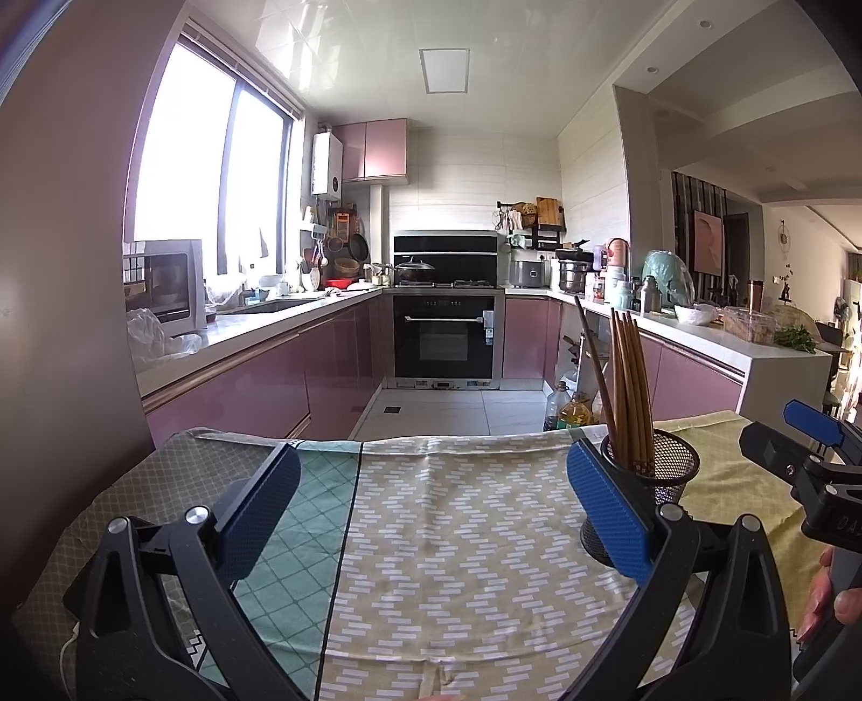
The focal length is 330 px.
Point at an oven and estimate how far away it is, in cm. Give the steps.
Position in the image: (447, 332)
Opposite edges: (394, 337), (502, 341)
Apparent span = sqrt((502 - 394)**2 + (341 - 337)**2) = 108 px
Actual span ~ 81.0 cm
Depth = focal length * actual span / apparent span = 330 * 81.0 / 108 = 247.5 cm
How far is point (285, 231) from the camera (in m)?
2.145
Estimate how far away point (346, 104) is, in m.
2.008
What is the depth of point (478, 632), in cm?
16.4
